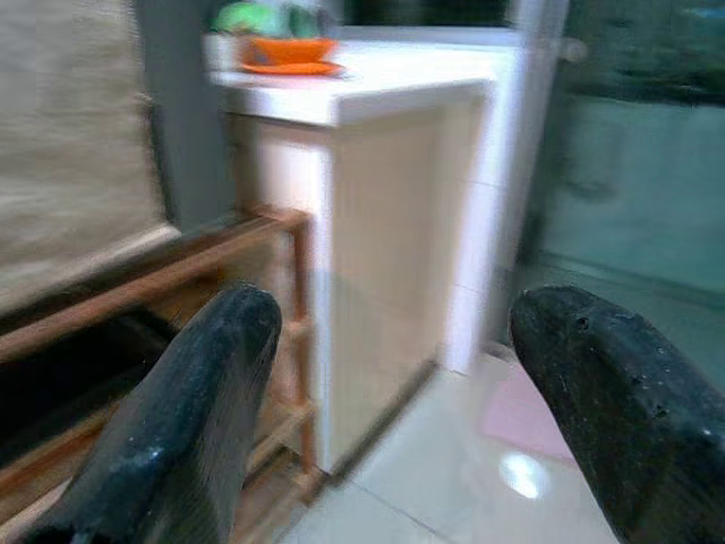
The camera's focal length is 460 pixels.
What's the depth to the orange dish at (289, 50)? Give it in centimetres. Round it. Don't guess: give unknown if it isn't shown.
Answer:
86 cm
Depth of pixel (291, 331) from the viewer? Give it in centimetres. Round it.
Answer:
72 cm
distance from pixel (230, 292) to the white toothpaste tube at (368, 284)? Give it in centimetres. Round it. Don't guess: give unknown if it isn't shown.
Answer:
unknown
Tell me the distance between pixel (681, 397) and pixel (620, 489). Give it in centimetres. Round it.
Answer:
2 cm
